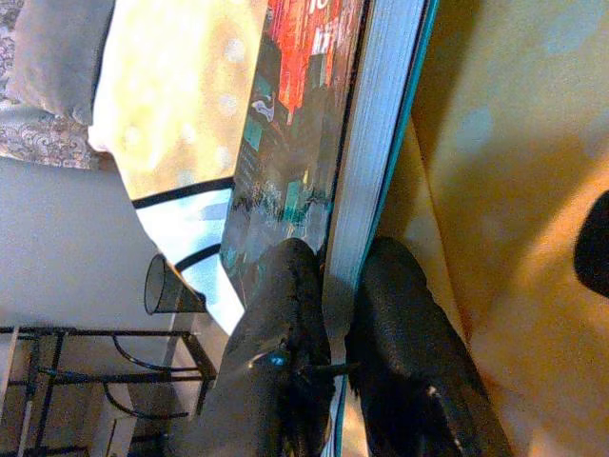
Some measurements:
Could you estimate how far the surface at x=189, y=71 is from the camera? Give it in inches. approximately 8.3 in
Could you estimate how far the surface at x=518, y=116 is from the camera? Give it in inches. approximately 3.3 in
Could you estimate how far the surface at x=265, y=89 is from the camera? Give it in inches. approximately 6.7 in
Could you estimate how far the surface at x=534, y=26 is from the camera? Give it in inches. approximately 3.2 in
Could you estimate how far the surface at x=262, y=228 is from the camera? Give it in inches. approximately 6.3 in
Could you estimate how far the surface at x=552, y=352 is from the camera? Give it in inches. approximately 3.2 in
